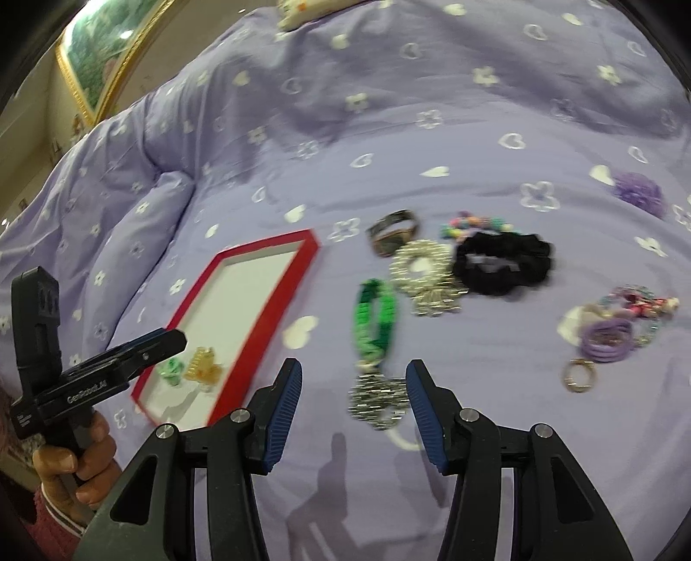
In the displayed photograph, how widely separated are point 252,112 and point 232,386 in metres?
0.558

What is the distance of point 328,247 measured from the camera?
0.332 m

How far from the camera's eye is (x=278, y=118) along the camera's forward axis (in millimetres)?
456

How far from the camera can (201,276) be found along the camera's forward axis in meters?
0.392

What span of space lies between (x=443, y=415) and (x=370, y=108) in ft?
1.652

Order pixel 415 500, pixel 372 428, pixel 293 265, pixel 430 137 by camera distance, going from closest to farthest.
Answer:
pixel 415 500
pixel 372 428
pixel 293 265
pixel 430 137

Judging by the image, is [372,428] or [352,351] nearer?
[372,428]

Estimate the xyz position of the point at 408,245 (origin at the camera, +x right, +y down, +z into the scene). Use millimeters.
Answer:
(57, -50, 256)

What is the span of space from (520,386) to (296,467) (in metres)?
0.159

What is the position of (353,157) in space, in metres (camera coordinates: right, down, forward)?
(0.003, -0.241, 0.417)

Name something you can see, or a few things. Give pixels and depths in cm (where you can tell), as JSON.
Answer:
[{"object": "silver chain", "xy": [378, 399]}, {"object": "watch", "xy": [393, 235], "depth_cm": 26.3}, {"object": "green braided bracelet", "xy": [374, 319]}, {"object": "black scrunchie", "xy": [503, 263], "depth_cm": 18.5}, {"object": "small gold ring", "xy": [579, 376]}, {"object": "colourful bead bracelet", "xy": [475, 225]}]

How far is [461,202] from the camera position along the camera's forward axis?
26.5cm

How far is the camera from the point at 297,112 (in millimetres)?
437

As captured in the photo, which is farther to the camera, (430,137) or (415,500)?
(430,137)

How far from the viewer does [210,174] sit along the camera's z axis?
613 millimetres

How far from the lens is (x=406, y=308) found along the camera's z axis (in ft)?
0.723

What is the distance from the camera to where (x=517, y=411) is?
0.427 ft
